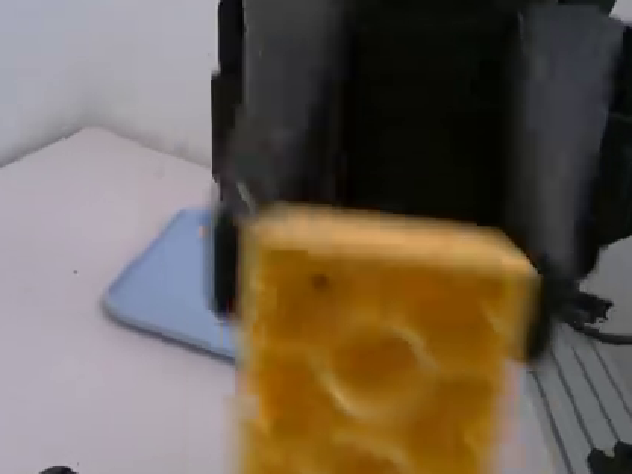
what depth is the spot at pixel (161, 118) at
36.4 in

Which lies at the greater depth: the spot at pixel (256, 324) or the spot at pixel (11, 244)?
the spot at pixel (11, 244)

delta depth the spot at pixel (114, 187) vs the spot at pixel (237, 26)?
25.1 in

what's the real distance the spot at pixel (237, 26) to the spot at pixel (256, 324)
4.0 in

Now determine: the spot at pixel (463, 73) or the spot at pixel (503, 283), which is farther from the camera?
the spot at pixel (463, 73)

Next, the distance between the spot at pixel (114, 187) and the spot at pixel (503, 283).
30.5 in

